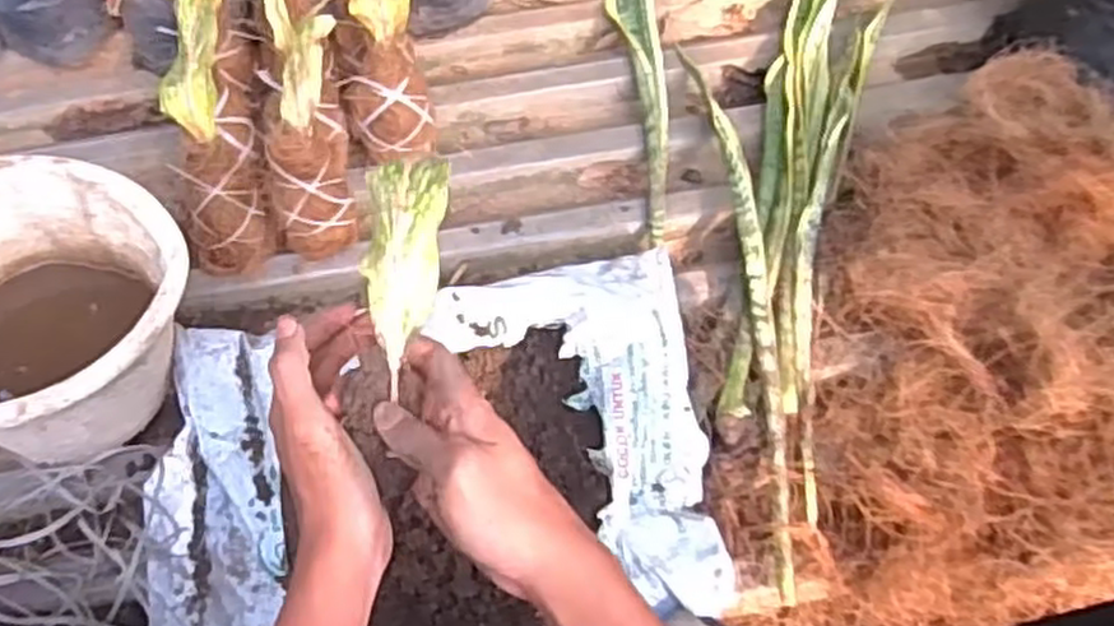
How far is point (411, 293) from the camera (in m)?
0.462
